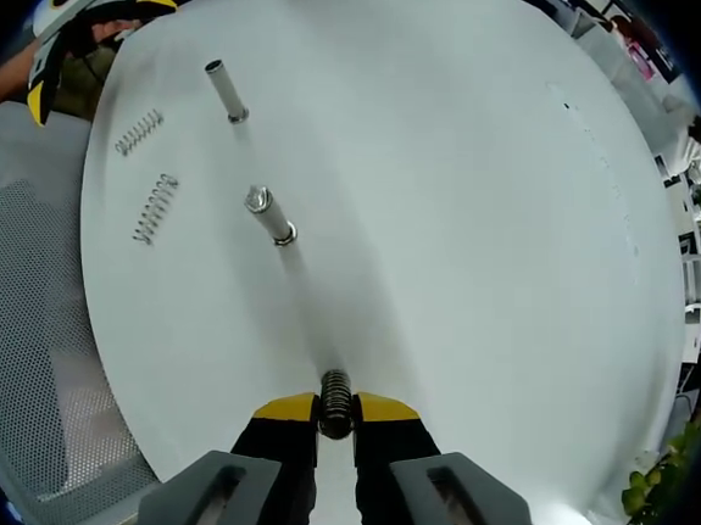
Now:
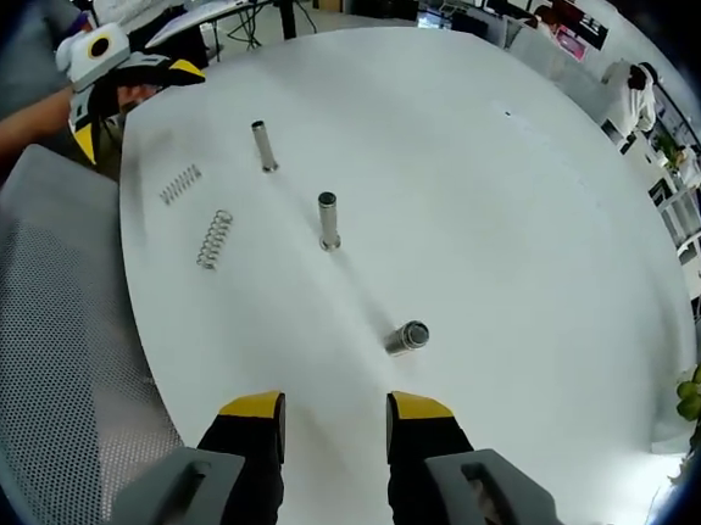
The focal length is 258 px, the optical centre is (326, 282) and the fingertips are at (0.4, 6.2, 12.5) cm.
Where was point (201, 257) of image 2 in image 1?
[139, 227]
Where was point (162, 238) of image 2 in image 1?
[112, 196]
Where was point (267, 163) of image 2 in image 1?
[233, 112]
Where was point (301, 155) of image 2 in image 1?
[281, 102]
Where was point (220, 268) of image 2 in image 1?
[157, 243]
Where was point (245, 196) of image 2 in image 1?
[203, 152]
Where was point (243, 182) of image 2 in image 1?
[205, 133]
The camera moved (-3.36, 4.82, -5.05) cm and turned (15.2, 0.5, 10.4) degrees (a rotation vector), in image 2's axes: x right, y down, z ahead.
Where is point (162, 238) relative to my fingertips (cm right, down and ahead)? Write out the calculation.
Match in image 1: (112, 196)
Lens distortion: too large to triangulate
Depth ≈ 22.3 cm
Right of the camera ≈ -16.8 cm
Down from the camera ≈ -4.6 cm
Offset = (right, down, depth) - fingertips = (-16.8, -4.6, 22.3) - (0.4, 6.2, 12.5) = (-17.2, -10.8, 9.8) cm
Between the fingers? no
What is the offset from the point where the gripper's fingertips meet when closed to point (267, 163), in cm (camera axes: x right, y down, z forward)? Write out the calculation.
Match in image 1: (233, 112)
Lens distortion: too large to triangulate
Depth ≈ 23.4 cm
Right of the camera ≈ -5.9 cm
Down from the camera ≈ -11.9 cm
Offset = (right, down, depth) - fingertips = (-5.9, -11.9, 23.4) - (0.4, 6.2, 12.5) = (-6.3, -18.1, 10.9) cm
Between the fingers? no
